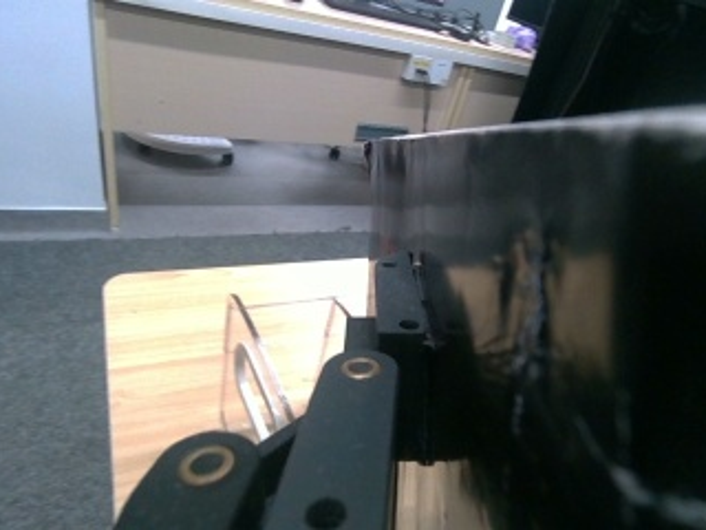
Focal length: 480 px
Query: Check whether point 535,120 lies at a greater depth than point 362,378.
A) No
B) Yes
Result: B) Yes
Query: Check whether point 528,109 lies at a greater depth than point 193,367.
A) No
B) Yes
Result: B) Yes
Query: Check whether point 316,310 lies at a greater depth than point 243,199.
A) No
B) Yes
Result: A) No
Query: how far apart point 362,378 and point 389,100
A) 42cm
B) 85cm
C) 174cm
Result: C) 174cm
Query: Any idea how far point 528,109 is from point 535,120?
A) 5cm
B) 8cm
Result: A) 5cm
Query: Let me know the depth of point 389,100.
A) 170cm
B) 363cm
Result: A) 170cm
